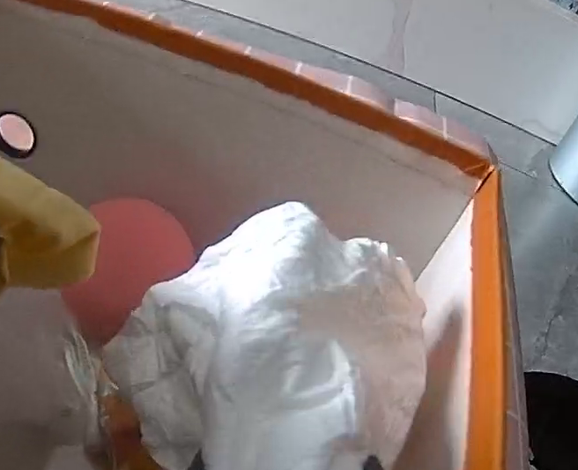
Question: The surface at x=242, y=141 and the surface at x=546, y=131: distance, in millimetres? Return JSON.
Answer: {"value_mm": 1439}

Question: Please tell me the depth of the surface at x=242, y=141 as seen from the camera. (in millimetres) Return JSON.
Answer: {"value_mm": 236}

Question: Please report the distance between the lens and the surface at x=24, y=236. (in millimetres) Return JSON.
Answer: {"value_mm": 143}

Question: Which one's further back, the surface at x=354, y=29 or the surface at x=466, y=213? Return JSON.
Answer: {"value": "surface at x=354, y=29"}

